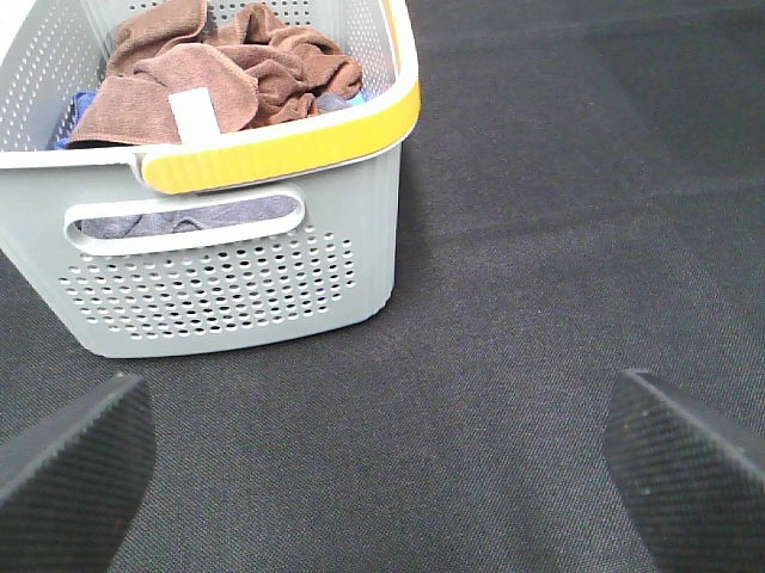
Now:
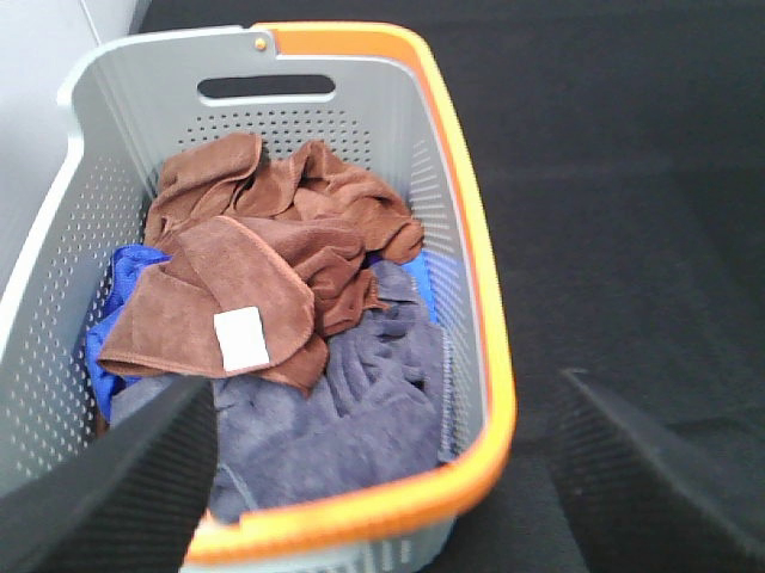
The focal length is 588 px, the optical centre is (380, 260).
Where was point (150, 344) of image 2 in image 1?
[112, 125]
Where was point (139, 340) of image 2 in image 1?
[102, 124]
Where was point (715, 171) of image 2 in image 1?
[623, 35]
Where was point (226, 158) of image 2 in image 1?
[175, 15]
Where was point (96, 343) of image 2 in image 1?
hidden
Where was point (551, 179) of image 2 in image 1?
[479, 49]
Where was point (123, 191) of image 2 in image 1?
[81, 44]
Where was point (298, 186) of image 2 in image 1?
[243, 42]
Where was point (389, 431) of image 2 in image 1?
hidden
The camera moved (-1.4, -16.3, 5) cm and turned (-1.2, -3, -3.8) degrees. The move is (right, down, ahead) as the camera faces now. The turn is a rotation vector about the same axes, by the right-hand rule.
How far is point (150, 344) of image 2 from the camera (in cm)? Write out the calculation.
Match in image 1: (112, 125)
Lens distortion: small
With the camera's turn undone = (112, 125) rotated by (1.2, 3, 3.8) degrees = (157, 99)
Disparity in y = 99 - 344 = -245 px
Pixels from centre = 99 - 260 = -161 px
Depth = (focal length * move down - pixels from centre * move ahead) / disparity = (588 * (-16.3) - (-161) * 5) / (-245) = (-9584.4 - (-805)) / (-245) = -8779.4 / (-245) = 35.8 cm
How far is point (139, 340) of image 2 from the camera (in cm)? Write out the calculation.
Match in image 1: (102, 124)
Lens distortion: small
With the camera's turn undone = (102, 124) rotated by (1.2, 3, 3.8) degrees = (147, 97)
Disparity in y = 97 - 340 = -243 px
Pixels from centre = 97 - 260 = -163 px
Depth = (focal length * move down - pixels from centre * move ahead) / disparity = (588 * (-16.3) - (-163) * 5) / (-243) = (-9584.4 - (-815)) / (-243) = -8769.4 / (-243) = 36.1 cm
